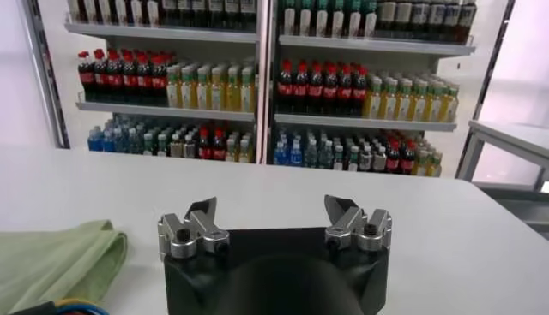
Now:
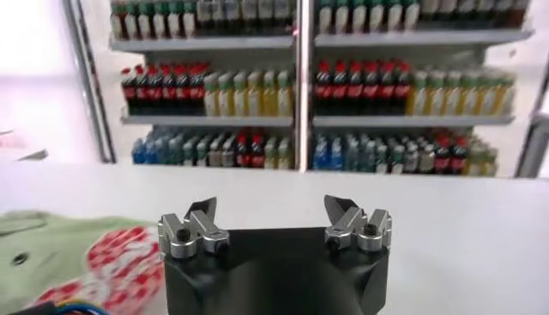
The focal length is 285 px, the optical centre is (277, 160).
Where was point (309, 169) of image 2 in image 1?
[269, 164]
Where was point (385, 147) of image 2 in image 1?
[342, 147]
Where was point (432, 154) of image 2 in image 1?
[385, 155]
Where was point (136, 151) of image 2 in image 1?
[93, 139]
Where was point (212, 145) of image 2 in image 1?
[173, 137]
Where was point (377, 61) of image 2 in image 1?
[337, 63]
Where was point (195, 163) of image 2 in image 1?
[155, 154]
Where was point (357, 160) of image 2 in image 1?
[315, 158]
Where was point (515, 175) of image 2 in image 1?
[455, 178]
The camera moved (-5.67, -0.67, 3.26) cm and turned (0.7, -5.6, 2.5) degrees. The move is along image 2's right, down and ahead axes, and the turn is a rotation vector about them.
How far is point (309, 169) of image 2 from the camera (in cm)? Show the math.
Match in image 1: (269, 164)
Lens distortion: small
Corrected for the turn = (269, 164) rotated by (-0.7, 5.6, -2.5) degrees = (297, 167)
Parallax in x = 297 - 309 = -12 px
Pixels from centre = 297 - 277 = 20 px
Depth = (focal length * move right - pixels from centre * move ahead) / parallax = (285 * (-5.67) - 20 * 3.26) / (-12) = (-1615.95 - 65.2) / (-12) = -1681.15 / (-12) = 140.1 cm
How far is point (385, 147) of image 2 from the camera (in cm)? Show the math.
Match in image 1: (342, 147)
Lens distortion: small
Corrected for the turn = (342, 147) rotated by (-0.7, 5.6, -2.5) degrees = (371, 147)
Parallax in x = 371 - 385 = -14 px
Pixels from centre = 371 - 277 = 94 px
Depth = (focal length * move right - pixels from centre * move ahead) / parallax = (285 * (-5.67) - 94 * 3.26) / (-14) = (-1615.95 - 306.44) / (-14) = -1922.39 / (-14) = 137.3 cm
